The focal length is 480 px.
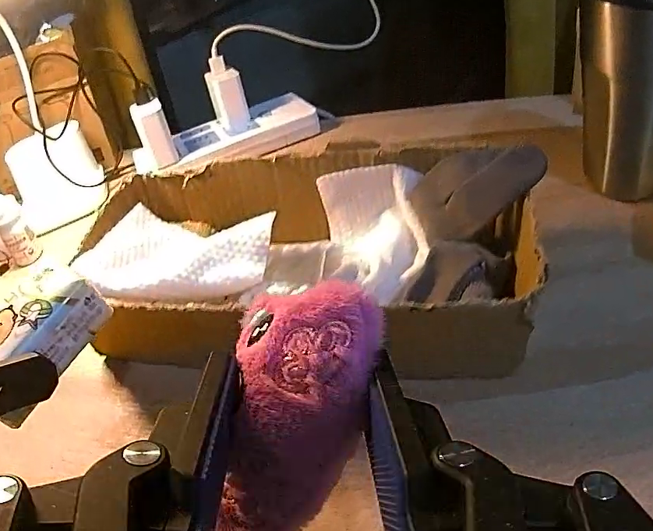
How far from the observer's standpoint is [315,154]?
298mm

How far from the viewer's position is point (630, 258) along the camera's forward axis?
0.901 feet

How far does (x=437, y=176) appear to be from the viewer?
26.7 centimetres

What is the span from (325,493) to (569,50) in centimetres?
96.4

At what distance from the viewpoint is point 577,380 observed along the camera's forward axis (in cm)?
22.3

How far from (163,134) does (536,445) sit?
1.243 feet

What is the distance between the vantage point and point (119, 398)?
0.865ft

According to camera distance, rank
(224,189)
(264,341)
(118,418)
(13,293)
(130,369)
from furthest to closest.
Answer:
(224,189)
(130,369)
(118,418)
(13,293)
(264,341)

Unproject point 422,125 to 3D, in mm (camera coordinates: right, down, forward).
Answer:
(98, -139, 459)

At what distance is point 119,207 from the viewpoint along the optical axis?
0.31 metres

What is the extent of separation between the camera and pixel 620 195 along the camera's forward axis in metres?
0.31

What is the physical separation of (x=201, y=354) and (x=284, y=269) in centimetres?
6.7

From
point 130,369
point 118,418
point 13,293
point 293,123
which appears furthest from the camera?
point 293,123

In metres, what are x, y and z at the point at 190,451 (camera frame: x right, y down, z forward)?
(-0.025, 0.035, 0.081)

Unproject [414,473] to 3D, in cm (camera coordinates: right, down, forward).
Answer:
(1.5, 3.6, 7.6)

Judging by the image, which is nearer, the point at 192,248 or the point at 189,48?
the point at 192,248

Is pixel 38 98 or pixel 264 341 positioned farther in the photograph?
pixel 38 98

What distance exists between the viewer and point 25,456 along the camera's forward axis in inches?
9.22

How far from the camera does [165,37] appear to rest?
2.152 ft

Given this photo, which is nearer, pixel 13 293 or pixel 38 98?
pixel 13 293

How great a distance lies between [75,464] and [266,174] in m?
0.22

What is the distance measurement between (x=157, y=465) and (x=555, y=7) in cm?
96.5

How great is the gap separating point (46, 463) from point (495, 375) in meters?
0.26
